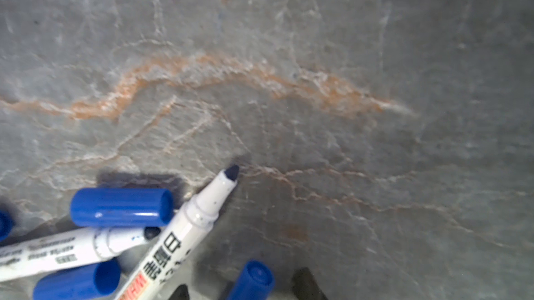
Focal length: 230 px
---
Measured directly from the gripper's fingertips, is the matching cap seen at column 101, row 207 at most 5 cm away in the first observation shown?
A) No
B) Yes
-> A
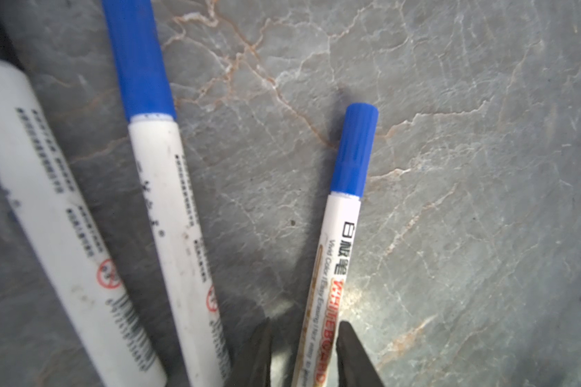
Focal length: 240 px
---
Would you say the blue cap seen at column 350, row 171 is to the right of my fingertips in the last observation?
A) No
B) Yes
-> B
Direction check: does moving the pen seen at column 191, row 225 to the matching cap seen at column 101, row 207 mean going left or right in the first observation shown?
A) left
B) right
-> A
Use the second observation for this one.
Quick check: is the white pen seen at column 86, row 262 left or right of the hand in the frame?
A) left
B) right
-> A
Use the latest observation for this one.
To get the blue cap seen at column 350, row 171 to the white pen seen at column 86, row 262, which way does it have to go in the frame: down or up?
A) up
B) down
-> B
